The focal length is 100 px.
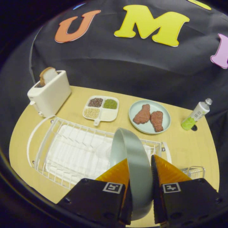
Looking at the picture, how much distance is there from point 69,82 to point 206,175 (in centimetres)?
107.2

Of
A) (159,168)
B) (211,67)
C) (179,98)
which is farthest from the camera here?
(179,98)

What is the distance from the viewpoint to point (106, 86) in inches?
26.61

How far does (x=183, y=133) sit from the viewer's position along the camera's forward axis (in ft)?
1.312

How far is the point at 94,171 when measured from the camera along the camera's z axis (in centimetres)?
29.7

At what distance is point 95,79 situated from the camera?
0.647 metres

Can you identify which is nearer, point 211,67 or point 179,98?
point 211,67

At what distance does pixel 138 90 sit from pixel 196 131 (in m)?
0.461

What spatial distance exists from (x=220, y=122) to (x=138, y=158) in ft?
3.376

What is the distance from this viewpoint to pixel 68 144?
0.362 m

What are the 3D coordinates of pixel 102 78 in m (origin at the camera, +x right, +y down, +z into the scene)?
(-0.088, -0.260, 0.631)

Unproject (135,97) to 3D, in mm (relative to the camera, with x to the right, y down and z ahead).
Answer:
(121, -109, 578)

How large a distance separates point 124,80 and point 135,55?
0.642 feet

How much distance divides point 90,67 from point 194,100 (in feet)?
2.525

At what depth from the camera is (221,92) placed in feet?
1.327

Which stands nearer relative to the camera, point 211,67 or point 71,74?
point 211,67

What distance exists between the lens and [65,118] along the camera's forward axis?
464 mm

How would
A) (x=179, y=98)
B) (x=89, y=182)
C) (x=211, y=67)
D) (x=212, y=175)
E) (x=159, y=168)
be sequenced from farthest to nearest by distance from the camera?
1. (x=179, y=98)
2. (x=211, y=67)
3. (x=212, y=175)
4. (x=159, y=168)
5. (x=89, y=182)

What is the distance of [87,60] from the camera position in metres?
0.541

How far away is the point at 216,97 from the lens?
0.460m

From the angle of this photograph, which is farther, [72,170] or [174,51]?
[174,51]

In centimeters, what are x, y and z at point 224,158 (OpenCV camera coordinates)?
(88.4, 45.1, 37.1)

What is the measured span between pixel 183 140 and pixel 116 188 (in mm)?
450
